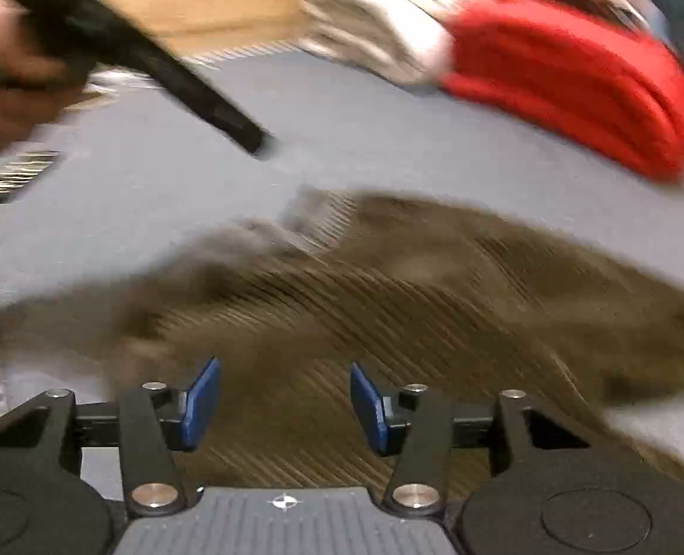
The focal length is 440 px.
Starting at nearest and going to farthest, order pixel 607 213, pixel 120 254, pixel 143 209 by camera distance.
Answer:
pixel 120 254, pixel 143 209, pixel 607 213

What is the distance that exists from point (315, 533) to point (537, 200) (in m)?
0.630

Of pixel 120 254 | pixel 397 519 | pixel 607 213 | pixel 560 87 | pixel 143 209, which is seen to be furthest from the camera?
pixel 560 87

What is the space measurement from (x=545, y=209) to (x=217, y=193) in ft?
1.455

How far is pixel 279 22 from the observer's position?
42.96 inches

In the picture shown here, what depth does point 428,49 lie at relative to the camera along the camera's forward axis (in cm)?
81.0

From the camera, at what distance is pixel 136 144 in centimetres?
59.2

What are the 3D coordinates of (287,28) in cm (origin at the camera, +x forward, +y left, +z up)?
(110.9, 13.7, 70.6)

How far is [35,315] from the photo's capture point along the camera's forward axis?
0.326 m

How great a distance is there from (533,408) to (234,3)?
1.232 m

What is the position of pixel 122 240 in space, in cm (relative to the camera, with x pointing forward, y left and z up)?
(42.9, 23.2, 4.0)

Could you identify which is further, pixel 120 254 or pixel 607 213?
pixel 607 213

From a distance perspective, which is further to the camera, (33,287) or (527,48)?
(527,48)

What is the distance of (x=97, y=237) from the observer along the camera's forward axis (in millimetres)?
427

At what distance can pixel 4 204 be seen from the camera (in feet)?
1.524

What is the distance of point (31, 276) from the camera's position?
366 mm

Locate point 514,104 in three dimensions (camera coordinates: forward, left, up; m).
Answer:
(0.804, -0.359, 0.344)

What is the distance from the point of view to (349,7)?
875mm

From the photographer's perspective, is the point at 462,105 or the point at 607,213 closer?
the point at 607,213

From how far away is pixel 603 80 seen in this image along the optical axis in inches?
24.23

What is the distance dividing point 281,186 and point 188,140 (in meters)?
0.201

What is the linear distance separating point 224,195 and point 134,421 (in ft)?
1.504

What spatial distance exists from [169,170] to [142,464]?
1.802ft
